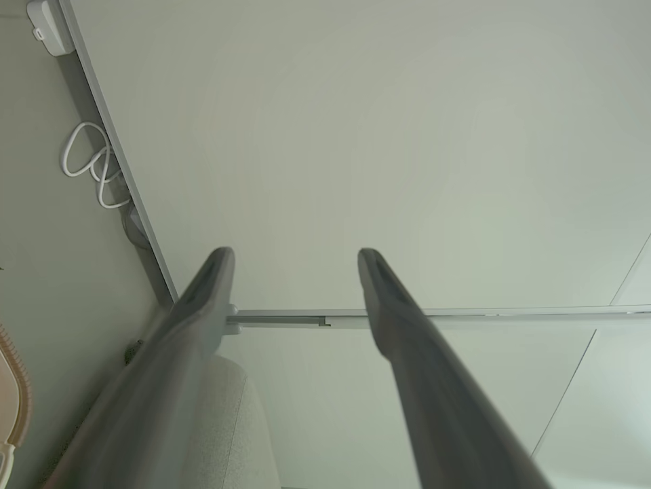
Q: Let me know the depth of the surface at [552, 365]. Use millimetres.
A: About 1016mm from the camera.
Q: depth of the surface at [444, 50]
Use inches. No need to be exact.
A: Roughly 23in.
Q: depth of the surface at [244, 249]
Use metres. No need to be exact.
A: The camera is 0.83m from the surface at [244, 249].
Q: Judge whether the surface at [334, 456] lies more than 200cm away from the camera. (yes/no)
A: No
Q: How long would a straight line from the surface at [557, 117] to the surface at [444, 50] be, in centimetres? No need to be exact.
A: 26cm
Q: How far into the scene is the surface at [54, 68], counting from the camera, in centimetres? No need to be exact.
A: 59cm.
